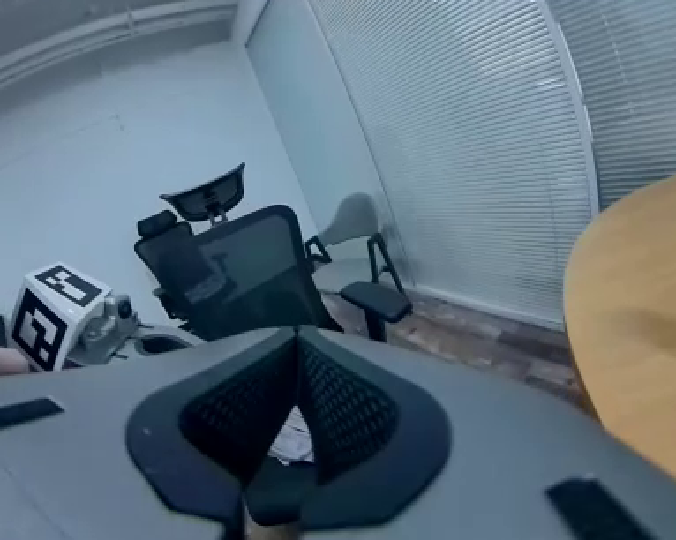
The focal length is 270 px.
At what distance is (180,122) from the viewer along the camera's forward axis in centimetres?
188.4

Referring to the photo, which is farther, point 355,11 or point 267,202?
point 267,202

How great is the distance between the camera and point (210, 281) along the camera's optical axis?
83.9 cm

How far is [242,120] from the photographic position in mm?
2101

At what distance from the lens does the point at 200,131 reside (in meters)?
1.976

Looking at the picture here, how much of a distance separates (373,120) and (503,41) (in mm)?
805

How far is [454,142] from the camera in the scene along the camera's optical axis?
3.514ft

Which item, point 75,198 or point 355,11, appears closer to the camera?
point 355,11

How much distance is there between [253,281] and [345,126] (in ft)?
3.973

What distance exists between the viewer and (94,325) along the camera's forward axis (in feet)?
0.559

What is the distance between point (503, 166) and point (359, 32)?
0.994 metres

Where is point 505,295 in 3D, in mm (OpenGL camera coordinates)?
(852, -161, -1305)

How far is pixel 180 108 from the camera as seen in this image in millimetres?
1851

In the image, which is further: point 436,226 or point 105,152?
point 105,152

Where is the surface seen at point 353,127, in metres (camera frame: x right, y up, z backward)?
(0.116, 0.868, -1.497)

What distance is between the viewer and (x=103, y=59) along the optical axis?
4.597ft

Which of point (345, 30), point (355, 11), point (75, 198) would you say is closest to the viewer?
point (355, 11)

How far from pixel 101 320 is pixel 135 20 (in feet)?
8.649

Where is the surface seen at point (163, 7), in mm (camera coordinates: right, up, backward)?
(-1434, 2096, -1229)

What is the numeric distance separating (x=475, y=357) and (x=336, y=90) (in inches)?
65.98

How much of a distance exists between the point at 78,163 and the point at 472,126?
2.931 m

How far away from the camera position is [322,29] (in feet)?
3.888

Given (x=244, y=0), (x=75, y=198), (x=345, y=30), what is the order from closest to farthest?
1. (x=345, y=30)
2. (x=244, y=0)
3. (x=75, y=198)
